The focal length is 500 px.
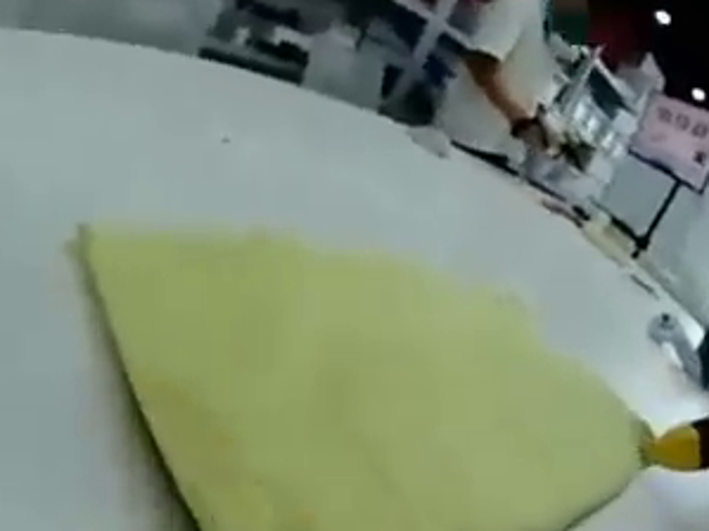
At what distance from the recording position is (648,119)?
2.11 meters

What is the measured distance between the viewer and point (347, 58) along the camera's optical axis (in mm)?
2305

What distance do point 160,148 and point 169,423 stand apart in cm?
30.1

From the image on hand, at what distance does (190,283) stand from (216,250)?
0.147 feet

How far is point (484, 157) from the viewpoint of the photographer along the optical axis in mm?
1687

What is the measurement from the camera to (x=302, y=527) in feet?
0.45

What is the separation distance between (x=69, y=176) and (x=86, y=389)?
0.19 metres

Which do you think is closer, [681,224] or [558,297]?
[558,297]

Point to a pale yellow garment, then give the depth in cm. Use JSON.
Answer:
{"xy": [345, 397], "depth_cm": 20.1}

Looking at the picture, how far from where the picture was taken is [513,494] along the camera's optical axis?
205mm

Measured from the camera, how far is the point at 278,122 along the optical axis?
67.7 centimetres

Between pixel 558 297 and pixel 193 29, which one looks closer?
pixel 558 297

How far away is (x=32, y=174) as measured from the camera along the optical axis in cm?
26.8

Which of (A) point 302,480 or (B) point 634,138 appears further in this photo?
(B) point 634,138

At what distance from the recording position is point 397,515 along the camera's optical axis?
159mm

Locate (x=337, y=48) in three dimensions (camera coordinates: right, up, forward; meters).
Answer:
(-0.039, 1.045, 2.262)

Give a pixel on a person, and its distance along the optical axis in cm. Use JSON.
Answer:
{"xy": [511, 41], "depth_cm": 148.0}

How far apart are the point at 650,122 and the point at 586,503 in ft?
8.03

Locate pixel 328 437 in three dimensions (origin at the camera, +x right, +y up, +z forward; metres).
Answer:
(-0.009, -0.062, 0.176)
